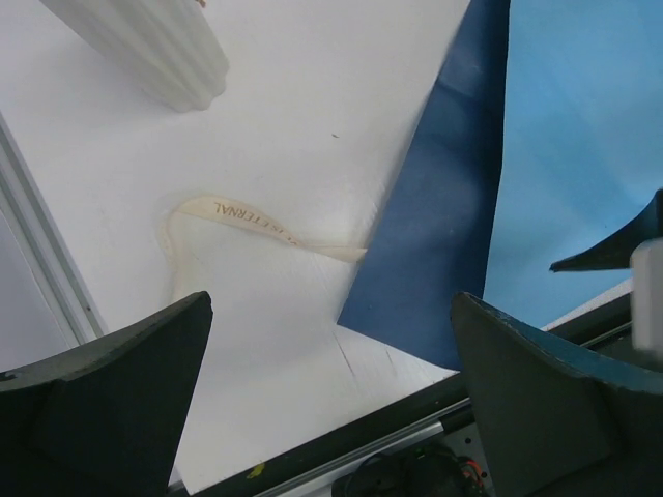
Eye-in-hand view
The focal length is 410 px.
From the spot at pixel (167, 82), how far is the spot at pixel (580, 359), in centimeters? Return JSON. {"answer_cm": 34.6}
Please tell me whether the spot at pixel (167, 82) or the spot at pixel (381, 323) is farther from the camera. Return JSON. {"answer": "spot at pixel (381, 323)"}
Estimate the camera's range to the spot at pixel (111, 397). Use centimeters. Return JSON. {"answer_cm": 8.3}
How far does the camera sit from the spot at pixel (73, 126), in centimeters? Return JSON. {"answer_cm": 39.8}
